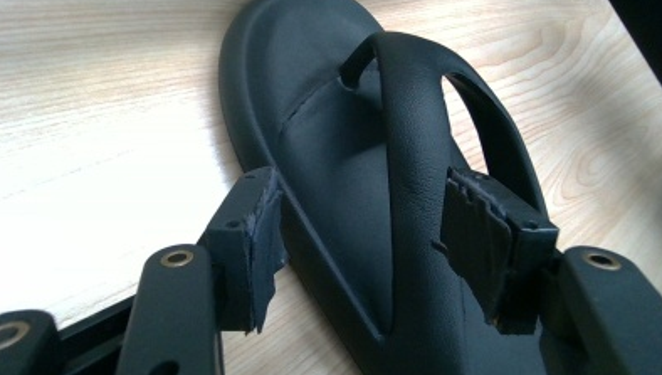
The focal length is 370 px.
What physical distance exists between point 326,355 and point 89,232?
0.341 feet

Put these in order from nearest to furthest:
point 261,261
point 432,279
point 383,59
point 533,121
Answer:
point 261,261 < point 432,279 < point 383,59 < point 533,121

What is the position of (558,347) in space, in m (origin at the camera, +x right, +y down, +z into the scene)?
(0.044, 0.031, 0.070)

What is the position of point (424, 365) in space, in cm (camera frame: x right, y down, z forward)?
(3.3, 6.3, 12.8)

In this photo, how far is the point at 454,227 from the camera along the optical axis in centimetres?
9.9

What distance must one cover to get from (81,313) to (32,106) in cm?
7.7

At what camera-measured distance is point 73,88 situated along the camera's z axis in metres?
0.140

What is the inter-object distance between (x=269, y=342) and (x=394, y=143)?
0.092m

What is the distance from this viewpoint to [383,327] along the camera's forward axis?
137 millimetres

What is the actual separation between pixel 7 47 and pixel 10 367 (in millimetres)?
138

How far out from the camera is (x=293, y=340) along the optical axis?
0.490ft

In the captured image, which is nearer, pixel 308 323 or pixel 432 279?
pixel 432 279

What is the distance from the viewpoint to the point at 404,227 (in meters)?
0.132

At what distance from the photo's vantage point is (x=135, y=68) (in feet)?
0.505

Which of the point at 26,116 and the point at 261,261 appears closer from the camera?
the point at 261,261

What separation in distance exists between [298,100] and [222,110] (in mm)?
35

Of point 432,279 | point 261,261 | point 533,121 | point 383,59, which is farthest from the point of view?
point 533,121

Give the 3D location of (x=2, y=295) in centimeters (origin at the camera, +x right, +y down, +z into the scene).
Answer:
(-10.3, 3.4, 11.2)

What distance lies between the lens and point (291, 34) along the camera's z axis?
175 mm

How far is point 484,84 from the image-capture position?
0.535 feet

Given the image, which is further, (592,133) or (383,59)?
(592,133)

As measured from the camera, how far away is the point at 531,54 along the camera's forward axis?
319 mm
